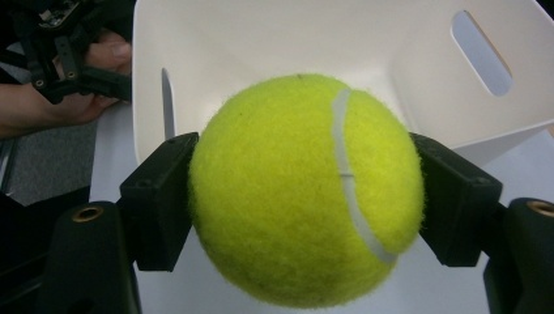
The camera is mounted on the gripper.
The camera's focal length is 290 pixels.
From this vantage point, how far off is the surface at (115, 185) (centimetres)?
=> around 30.5cm
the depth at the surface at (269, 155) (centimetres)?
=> around 6.9cm
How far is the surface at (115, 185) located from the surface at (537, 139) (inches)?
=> around 18.2in
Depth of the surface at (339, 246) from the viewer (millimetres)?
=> around 67mm
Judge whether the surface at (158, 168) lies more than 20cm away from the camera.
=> no
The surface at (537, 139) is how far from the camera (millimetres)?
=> around 309mm
